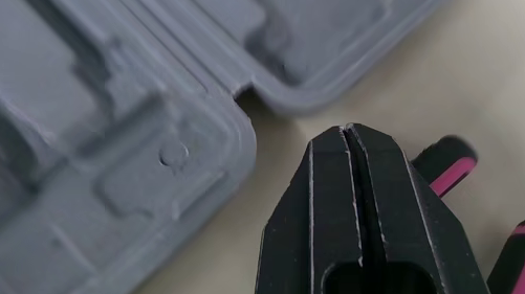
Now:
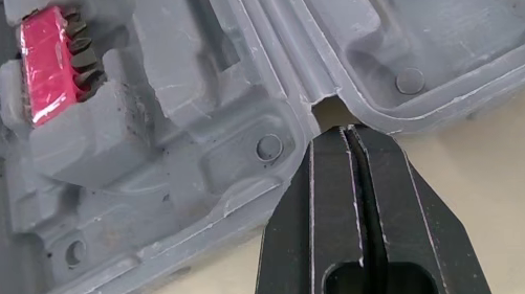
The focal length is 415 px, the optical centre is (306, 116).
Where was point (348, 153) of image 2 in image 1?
on the gripper
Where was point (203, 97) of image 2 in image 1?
moved
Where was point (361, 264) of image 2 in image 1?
on the gripper
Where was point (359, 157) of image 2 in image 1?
on the gripper
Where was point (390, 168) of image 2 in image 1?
on the gripper
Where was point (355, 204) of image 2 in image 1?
on the gripper
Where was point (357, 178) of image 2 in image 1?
on the gripper
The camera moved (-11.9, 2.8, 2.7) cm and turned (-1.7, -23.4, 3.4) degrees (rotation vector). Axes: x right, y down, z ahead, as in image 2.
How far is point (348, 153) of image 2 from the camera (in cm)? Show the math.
Match in image 1: it moves with the camera, so can't triangulate
Depth by eye ≈ 8.1 cm
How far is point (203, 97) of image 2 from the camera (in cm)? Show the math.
Match in image 1: it moved, so can't triangulate
Depth by eye ≈ 11.3 cm
